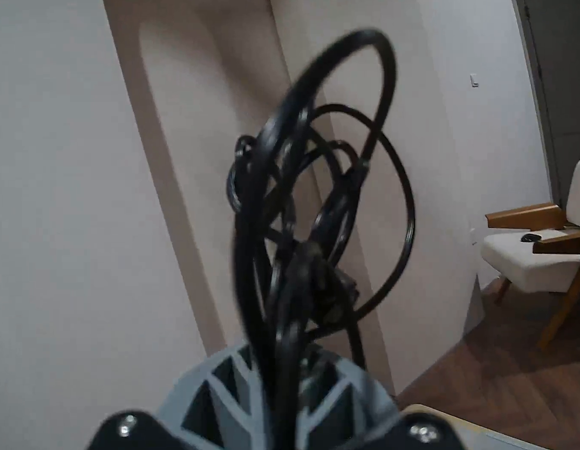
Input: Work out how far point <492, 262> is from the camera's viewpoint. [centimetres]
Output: Somewhere near 228.4 centimetres.
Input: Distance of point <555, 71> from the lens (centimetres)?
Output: 333.7 centimetres.
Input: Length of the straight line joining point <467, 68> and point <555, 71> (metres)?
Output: I'd say 1.183 metres.
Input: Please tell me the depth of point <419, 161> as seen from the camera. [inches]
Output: The depth is 80.6 inches.
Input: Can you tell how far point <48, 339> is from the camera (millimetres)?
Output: It's roughly 1057 millimetres from the lens.
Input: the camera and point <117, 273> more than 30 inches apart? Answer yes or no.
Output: yes
